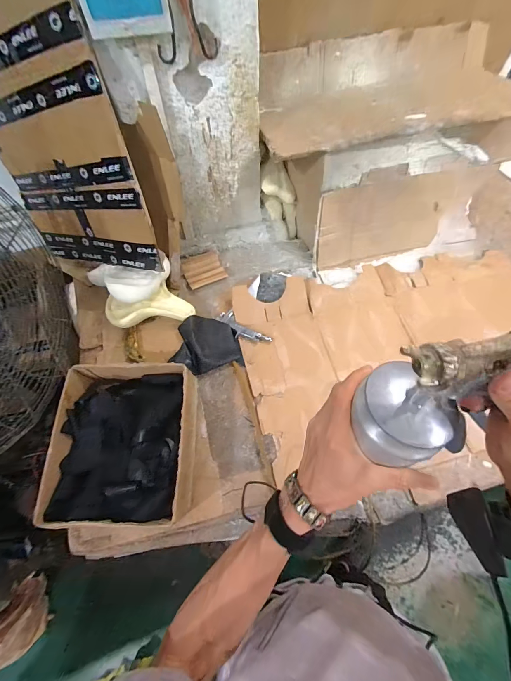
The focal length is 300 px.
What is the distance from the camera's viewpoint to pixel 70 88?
23.65 inches

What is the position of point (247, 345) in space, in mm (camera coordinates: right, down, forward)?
(-23, 15, 859)

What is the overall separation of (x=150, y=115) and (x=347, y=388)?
0.68m

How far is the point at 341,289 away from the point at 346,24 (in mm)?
762

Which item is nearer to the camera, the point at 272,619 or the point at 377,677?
the point at 377,677

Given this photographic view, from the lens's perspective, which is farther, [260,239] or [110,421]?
[260,239]

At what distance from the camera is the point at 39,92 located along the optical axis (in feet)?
2.11

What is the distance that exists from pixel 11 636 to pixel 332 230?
1602mm

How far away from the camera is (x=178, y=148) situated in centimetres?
75.9

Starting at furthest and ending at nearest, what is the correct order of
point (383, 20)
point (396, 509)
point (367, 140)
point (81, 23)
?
1. point (383, 20)
2. point (367, 140)
3. point (396, 509)
4. point (81, 23)

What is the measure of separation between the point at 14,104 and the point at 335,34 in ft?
2.93

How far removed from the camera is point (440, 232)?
1061 millimetres

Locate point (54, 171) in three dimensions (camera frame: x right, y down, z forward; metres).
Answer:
(-0.511, -0.430, 0.758)

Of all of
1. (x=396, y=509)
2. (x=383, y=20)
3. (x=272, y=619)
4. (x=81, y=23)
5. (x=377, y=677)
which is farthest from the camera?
(x=383, y=20)

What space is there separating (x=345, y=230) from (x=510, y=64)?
97.8cm

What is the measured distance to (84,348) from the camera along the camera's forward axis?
85.8cm

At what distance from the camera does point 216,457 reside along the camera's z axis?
2.404 ft

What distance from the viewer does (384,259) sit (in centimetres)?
102.1

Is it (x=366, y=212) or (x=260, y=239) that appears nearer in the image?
(x=366, y=212)

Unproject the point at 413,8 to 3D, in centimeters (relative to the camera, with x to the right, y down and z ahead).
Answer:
(47.3, -99.4, 89.5)

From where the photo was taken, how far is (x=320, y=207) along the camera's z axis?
87.6 cm

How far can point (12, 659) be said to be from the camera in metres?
1.13

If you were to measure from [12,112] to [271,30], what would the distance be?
2.341 feet
